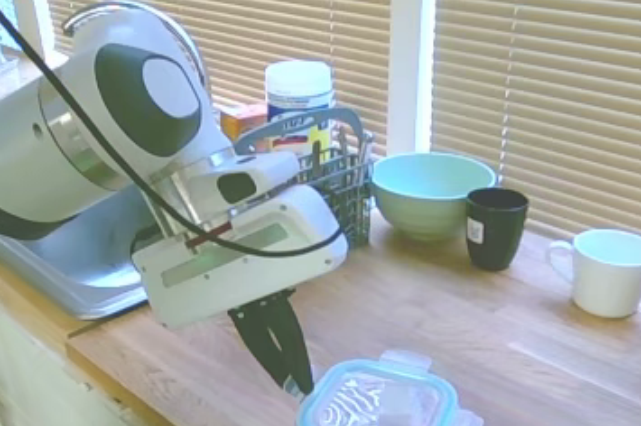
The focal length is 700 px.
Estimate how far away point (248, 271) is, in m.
0.597
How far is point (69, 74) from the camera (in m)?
0.462
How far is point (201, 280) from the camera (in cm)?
62.1
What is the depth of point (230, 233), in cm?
58.9
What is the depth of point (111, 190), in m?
0.507
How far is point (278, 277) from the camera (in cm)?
58.8
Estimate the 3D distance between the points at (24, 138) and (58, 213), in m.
0.063
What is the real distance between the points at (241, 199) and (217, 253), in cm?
7.1
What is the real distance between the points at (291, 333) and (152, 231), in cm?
15.6
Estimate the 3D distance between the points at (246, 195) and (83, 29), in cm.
17.3
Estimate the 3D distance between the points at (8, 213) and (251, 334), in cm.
22.4
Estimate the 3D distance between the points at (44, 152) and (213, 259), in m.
0.175
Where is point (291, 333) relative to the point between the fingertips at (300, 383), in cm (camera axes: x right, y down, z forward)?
-0.6, -4.8, -2.3
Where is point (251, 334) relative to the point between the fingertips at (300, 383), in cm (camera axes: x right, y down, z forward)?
-4.3, -4.6, -1.6
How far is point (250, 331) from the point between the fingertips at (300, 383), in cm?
6.8
